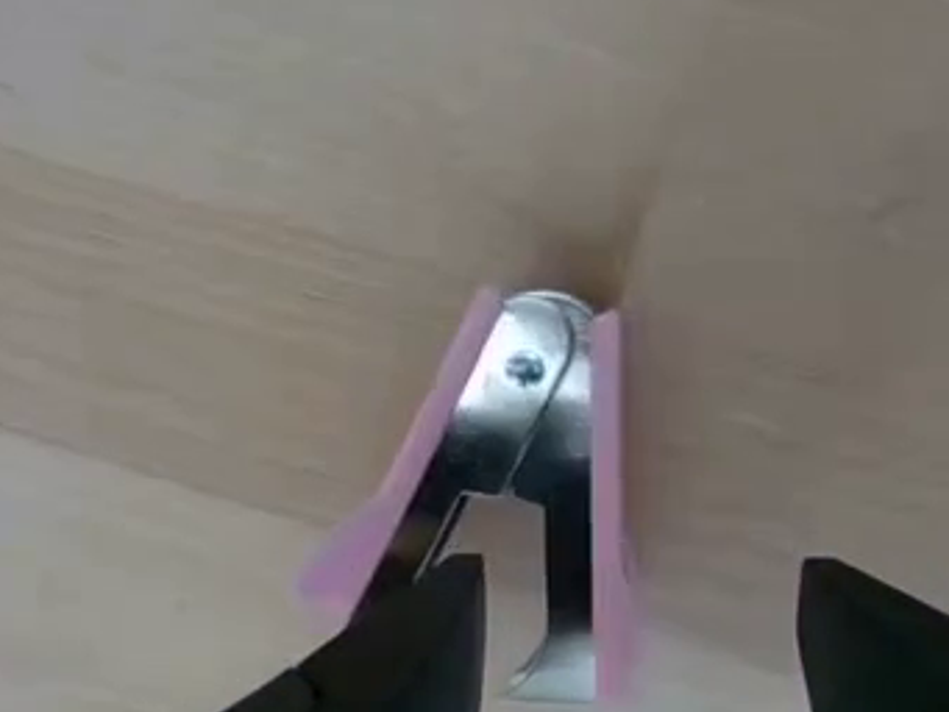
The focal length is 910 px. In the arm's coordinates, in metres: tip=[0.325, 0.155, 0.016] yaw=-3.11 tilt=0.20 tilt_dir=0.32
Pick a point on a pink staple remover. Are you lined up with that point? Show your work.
Pink staple remover: pixel (513, 488)
Going straight down, the gripper lands at: (676, 491)
Offset right in the image ≈ -0.021 m
Offset up in the image ≈ 0.006 m
Image right, in the arm's axes = (cos(yaw), sin(yaw)) = (cos(-3.11), sin(-3.11)) = (-1.000, -0.032)
Image up, in the arm's axes = (-sin(yaw), cos(yaw)) = (0.032, -1.000)
Move = offset right · image right + offset up · image up = -0.021 · (-1.000, -0.032) + 0.006 · (0.032, -1.000) = (0.021, -0.005) m
Target = tip + move = (0.325, 0.155) + (0.021, -0.005) = (0.346, 0.150) m
Length of the move = √(0.021² + (-0.005)²) = 0.022 m
Lined up (within 0.02 m)? 0.022 ≥ 0.02, so no
